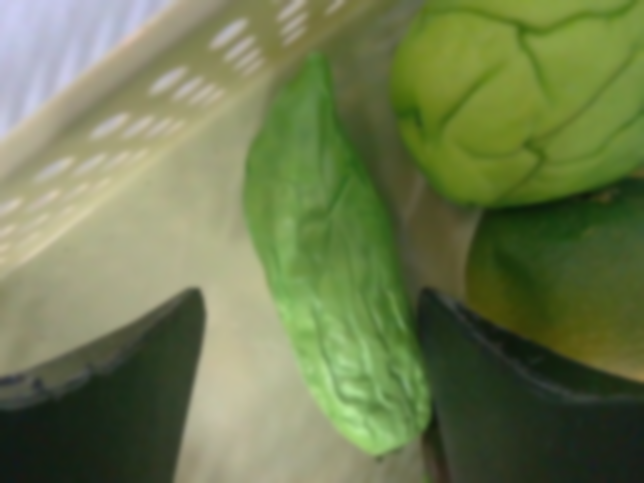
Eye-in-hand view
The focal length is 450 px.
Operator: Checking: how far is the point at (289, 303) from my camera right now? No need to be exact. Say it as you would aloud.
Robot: Thirteen centimetres.
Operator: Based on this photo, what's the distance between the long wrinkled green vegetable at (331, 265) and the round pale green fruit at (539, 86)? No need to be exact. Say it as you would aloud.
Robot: Seven centimetres.
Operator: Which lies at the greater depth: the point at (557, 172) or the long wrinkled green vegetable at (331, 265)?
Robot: The long wrinkled green vegetable at (331, 265).
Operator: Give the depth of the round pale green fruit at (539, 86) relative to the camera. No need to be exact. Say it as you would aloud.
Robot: Nine centimetres.
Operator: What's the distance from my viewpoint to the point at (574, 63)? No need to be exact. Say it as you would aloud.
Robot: Nine centimetres.
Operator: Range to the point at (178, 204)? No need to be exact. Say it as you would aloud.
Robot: Sixteen centimetres.
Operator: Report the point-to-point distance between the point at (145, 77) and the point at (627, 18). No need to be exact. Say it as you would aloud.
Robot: Nine centimetres.
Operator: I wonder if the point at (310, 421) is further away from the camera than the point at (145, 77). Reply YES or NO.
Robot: YES.
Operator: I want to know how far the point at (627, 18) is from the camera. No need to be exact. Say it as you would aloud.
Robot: Nine centimetres.
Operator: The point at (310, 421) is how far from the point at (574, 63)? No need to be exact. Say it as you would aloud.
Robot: Sixteen centimetres.
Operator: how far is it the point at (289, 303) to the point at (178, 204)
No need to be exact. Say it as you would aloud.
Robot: Six centimetres.
